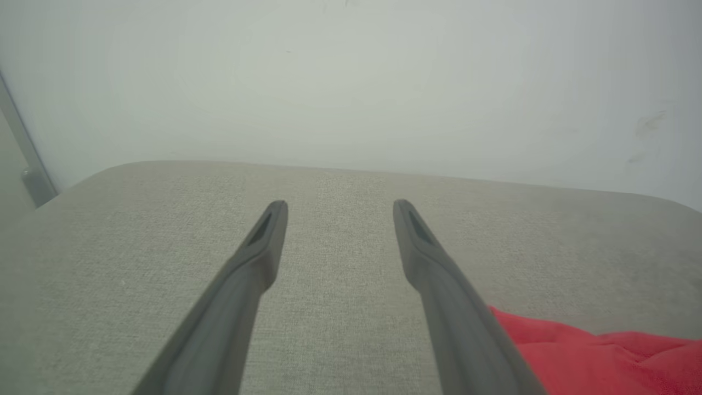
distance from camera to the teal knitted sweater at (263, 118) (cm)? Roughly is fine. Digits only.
no teal knitted sweater in this image
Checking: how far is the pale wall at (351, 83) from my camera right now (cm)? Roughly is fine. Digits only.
55
